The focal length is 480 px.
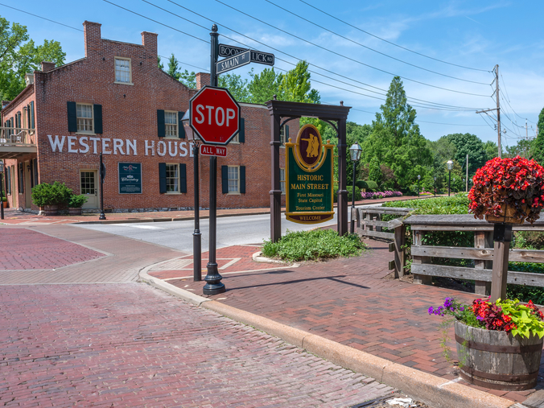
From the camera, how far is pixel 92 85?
2861 centimetres

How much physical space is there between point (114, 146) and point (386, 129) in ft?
107

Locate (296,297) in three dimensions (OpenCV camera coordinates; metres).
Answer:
(0.38, 1.44, 7.35)

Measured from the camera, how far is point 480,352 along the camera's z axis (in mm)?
3610

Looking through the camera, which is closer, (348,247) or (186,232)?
(348,247)

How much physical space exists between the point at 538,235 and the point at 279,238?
9876 mm

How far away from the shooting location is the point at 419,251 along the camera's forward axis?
7602 millimetres

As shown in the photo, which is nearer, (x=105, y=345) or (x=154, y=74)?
(x=105, y=345)

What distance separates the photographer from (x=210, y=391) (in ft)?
13.7

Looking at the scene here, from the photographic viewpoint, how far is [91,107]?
2878 cm

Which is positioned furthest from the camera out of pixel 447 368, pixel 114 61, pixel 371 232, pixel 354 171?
pixel 114 61

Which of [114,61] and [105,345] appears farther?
[114,61]

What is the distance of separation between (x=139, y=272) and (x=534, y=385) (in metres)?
8.63

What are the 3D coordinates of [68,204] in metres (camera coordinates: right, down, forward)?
(-11.23, 0.02, 27.04)

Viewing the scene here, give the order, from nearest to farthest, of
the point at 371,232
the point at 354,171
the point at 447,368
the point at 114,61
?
the point at 447,368
the point at 371,232
the point at 354,171
the point at 114,61

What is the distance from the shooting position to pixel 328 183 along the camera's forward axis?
1195 centimetres

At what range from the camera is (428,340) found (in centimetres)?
496

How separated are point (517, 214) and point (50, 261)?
37.5ft

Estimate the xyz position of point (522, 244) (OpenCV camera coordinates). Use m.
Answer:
(6.38, 1.02, 11.91)

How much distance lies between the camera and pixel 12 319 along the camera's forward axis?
261 inches

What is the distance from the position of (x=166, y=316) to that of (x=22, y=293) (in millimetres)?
3263

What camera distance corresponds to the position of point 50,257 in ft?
42.3

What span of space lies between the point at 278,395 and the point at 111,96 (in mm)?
28062
